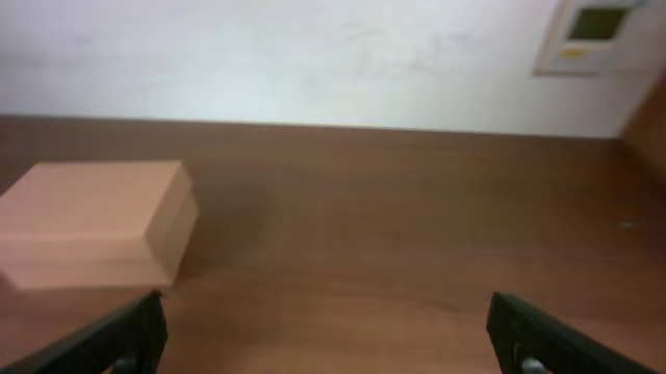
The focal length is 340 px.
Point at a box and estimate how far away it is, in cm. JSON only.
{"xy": [98, 217], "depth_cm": 37.6}
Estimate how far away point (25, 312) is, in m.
0.40
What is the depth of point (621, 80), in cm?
62.6
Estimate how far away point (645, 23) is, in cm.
56.0
